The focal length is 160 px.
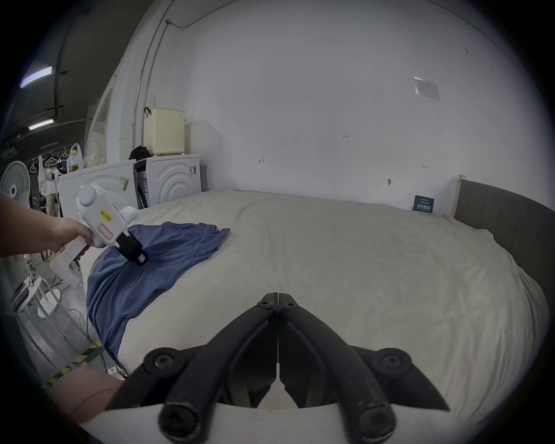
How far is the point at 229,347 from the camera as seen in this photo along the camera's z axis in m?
0.053

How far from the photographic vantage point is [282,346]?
0.080 meters

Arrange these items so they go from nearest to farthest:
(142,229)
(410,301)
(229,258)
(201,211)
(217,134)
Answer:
1. (410,301)
2. (229,258)
3. (142,229)
4. (201,211)
5. (217,134)

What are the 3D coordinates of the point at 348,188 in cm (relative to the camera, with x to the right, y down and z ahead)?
(49.6, -23.4, 107.2)

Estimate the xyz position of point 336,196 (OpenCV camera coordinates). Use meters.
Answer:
(0.423, -0.183, 1.120)

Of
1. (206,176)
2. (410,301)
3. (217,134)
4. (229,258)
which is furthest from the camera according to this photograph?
(206,176)

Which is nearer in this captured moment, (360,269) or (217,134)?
(360,269)

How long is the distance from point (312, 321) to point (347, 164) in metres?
1.144

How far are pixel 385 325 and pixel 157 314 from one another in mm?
385

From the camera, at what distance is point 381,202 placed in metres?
1.005

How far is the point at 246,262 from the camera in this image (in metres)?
0.369

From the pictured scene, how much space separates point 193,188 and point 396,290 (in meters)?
1.542

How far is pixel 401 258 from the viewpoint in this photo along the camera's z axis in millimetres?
362

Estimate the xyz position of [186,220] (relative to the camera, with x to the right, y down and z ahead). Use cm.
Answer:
(-38.4, -0.9, 62.3)

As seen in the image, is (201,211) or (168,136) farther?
(168,136)

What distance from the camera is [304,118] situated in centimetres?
101.6

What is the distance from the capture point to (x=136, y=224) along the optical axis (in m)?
0.540

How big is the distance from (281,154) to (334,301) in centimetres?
112.8

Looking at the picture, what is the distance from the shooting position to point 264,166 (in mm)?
1257

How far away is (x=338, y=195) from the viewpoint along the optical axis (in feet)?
3.649

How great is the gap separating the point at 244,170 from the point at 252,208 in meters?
0.703

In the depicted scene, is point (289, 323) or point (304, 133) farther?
point (304, 133)

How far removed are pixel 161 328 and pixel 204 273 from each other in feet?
0.514
